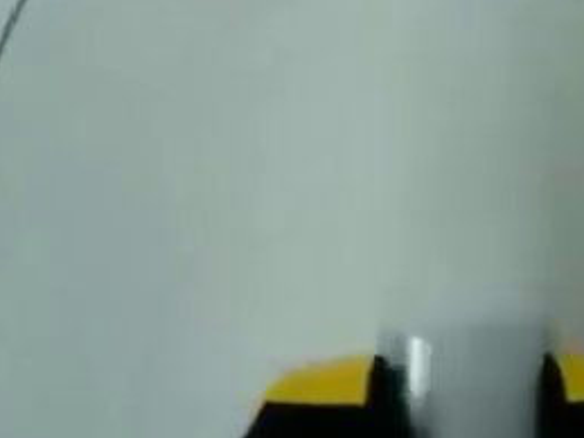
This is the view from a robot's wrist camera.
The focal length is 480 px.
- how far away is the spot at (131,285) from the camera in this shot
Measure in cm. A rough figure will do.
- 17 cm
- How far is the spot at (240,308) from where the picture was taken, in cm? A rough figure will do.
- 16 cm
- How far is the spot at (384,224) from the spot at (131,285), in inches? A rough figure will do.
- 4 in
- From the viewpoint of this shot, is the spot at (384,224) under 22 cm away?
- Yep
